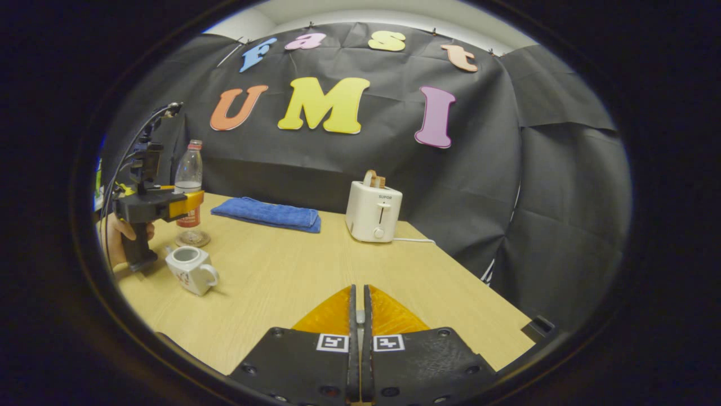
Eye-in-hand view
Operator: What's the z-distance of the wooden table at (293, 270) from the camera?
Robot: about 31.9 centimeters
Operator: Depth reading at the surface at (207, 169)?
Robot: about 68.5 centimeters
Operator: From the camera's point of view, is the white toaster at (373, 211) or the surface at (407, 107) farther away?
Robot: the surface at (407, 107)
